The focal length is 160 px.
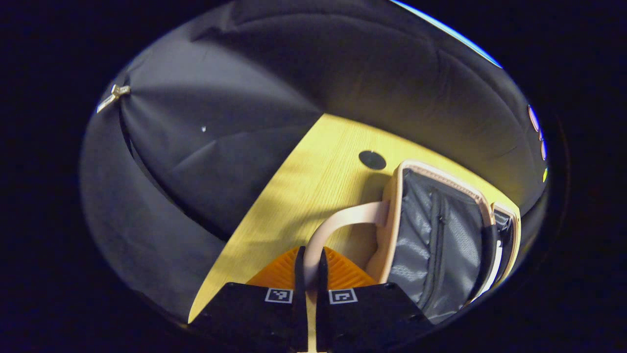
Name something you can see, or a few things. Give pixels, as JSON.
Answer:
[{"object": "pink hard-shell suitcase", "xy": [443, 230]}]

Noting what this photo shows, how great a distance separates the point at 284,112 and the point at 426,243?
0.372m

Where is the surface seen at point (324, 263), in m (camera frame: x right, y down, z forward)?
(0.008, 0.074, 0.106)

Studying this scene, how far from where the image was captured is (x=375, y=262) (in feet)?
0.436

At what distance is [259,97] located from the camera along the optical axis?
0.885 feet

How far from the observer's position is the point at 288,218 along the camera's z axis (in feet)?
0.654

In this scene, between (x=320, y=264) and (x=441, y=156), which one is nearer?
(x=320, y=264)

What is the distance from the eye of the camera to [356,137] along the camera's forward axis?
0.303 m

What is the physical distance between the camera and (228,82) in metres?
0.222

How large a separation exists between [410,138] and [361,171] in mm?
172

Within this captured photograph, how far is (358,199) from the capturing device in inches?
8.93

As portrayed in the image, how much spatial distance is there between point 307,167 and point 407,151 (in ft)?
0.739

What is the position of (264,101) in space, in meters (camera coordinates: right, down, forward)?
(-0.103, -0.184, 0.281)

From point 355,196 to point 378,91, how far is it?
0.216 m

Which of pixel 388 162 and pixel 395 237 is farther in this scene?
pixel 388 162

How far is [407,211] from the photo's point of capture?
161 mm

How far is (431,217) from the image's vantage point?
15.9 cm
